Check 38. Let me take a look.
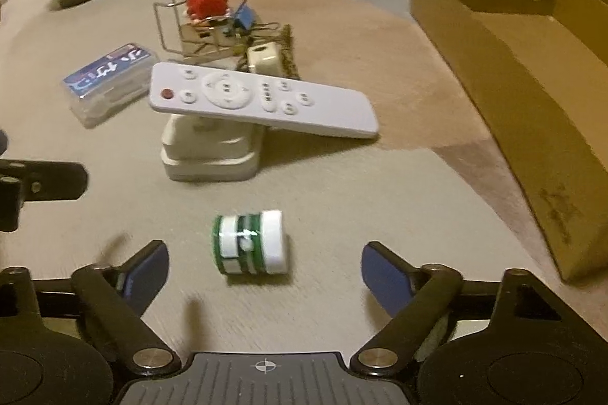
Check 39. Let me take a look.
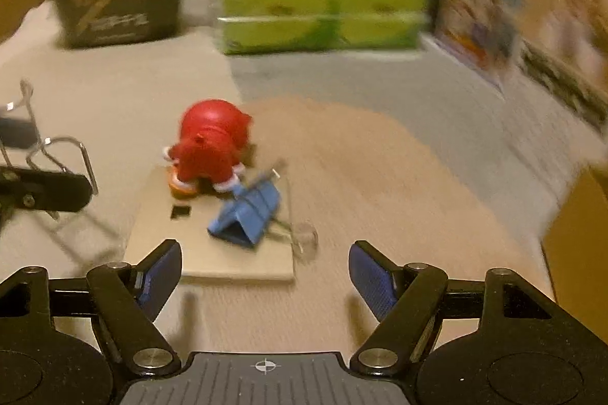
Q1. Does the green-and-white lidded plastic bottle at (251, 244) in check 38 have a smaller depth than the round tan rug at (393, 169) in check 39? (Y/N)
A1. Y

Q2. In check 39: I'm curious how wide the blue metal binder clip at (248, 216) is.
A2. 2.6 centimeters

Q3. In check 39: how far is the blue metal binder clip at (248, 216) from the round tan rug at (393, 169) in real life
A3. 12.2 centimeters

